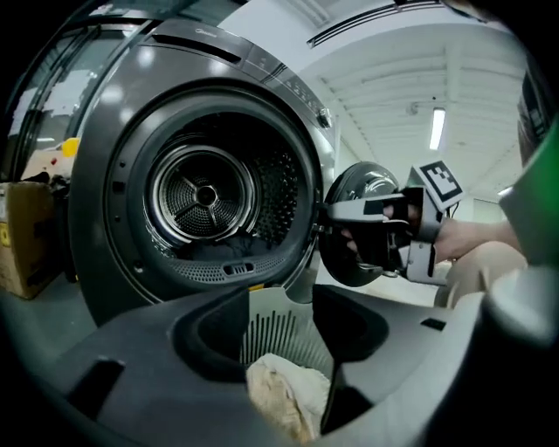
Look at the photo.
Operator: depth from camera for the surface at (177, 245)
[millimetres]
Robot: The surface at (177, 245) sits about 497 mm away.
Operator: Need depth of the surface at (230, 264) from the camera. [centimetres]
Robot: The surface at (230, 264) sits about 27.9 cm away.
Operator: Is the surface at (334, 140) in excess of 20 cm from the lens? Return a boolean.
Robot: True
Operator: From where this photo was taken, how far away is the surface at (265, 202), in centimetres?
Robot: Its depth is about 70.0 cm.
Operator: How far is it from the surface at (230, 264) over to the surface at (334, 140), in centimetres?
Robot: Straight line: 50.6 cm.
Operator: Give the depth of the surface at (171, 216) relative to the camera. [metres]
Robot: Looks like 0.497 m.
